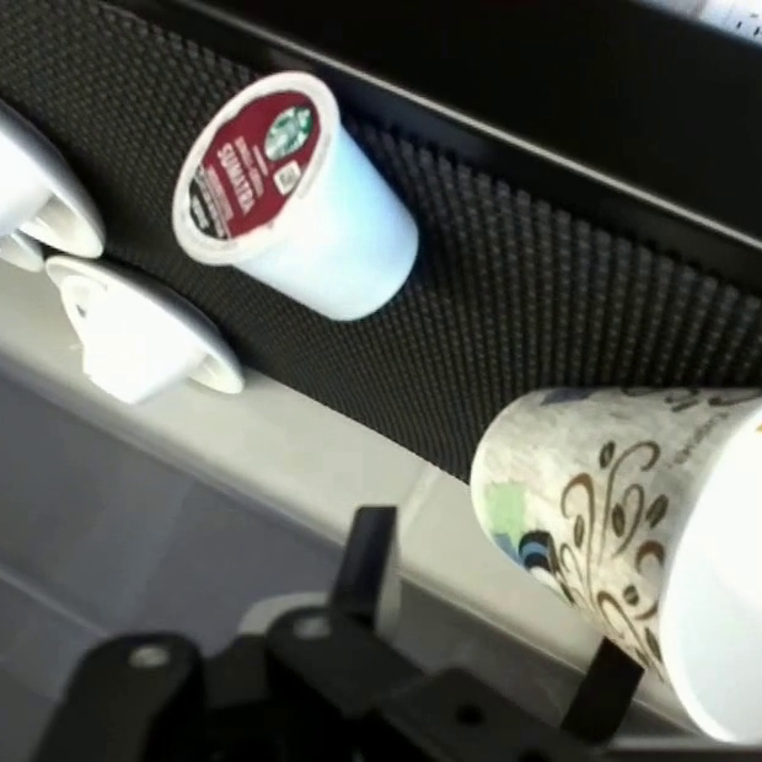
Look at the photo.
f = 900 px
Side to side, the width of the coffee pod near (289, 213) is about 4.5 centimeters.
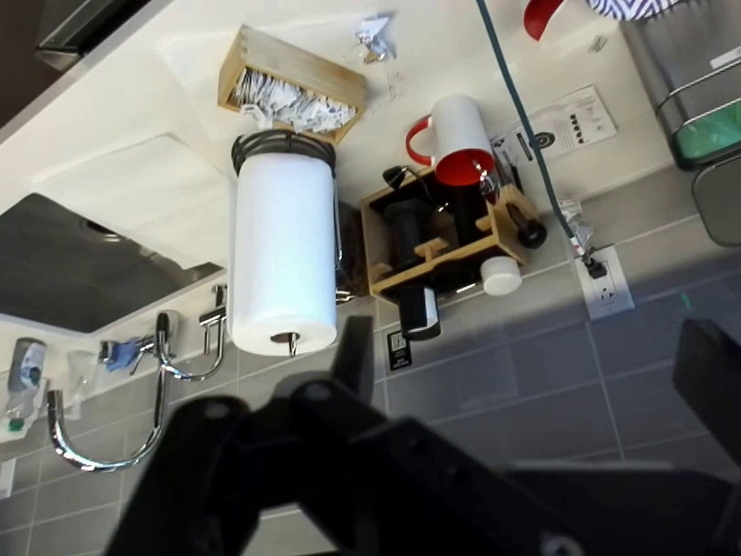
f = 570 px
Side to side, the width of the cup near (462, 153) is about 11.9 centimeters.
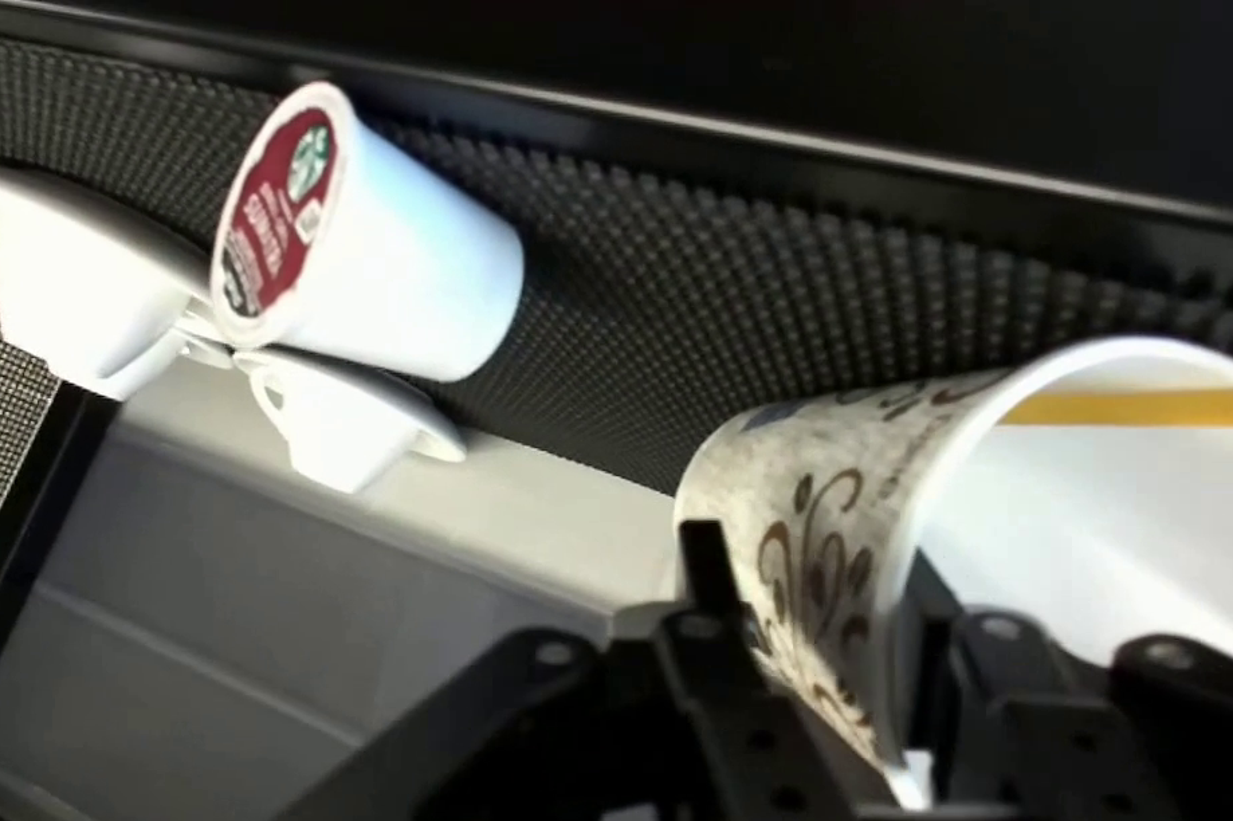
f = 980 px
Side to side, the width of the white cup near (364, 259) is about 4.2 centimeters.
